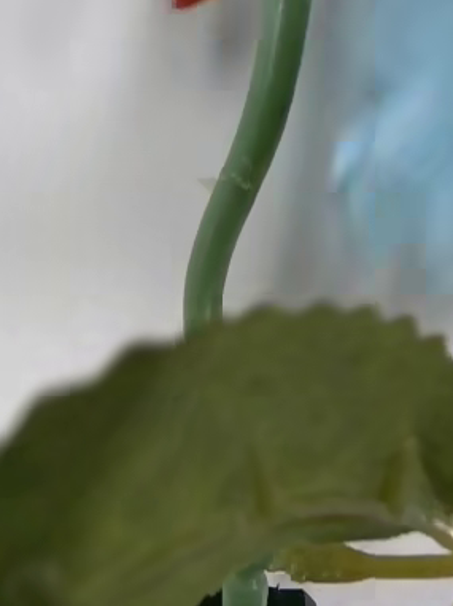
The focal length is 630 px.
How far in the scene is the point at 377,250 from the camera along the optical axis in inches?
6.30

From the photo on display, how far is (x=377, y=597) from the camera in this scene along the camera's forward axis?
0.174 meters

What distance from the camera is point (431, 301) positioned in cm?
16.3

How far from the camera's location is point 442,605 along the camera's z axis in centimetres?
18.0

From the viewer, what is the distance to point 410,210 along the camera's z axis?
0.522ft

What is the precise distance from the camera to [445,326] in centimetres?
16.6
